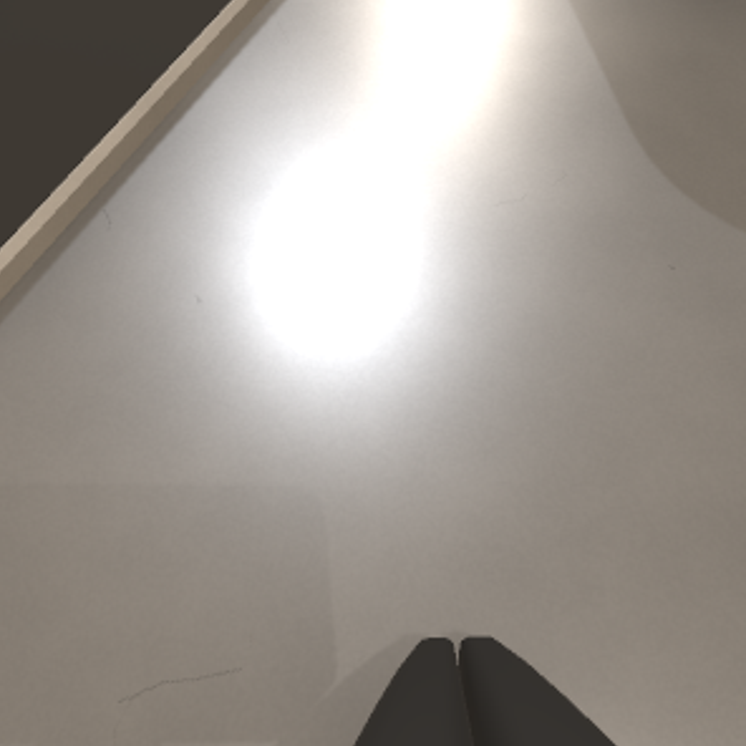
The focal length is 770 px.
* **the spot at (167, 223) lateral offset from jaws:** 2.0 inches to the left
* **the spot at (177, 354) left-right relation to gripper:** left
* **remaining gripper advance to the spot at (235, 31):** 4.0 inches
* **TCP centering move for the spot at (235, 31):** 1.6 inches to the left; 3.7 inches up
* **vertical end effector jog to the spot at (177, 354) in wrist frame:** 1.4 inches up
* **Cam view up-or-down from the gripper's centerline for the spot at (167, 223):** up
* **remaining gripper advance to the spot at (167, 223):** 2.6 inches
